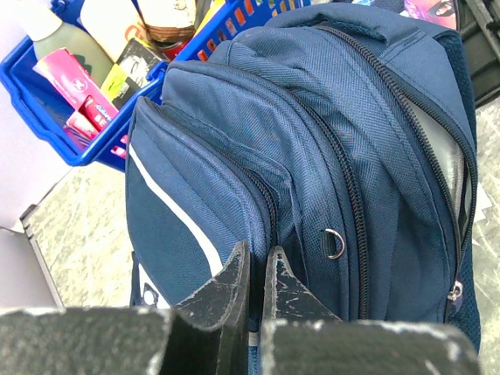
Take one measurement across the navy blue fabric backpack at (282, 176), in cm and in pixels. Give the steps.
Physical span ≈ 22.4 cm
Endpoints: (126, 179), (476, 174)
Span in the image = √((476 - 126)² + (179 - 174)²) = 350 px
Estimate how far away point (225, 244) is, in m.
0.16
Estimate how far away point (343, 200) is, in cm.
14.6
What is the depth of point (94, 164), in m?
0.66
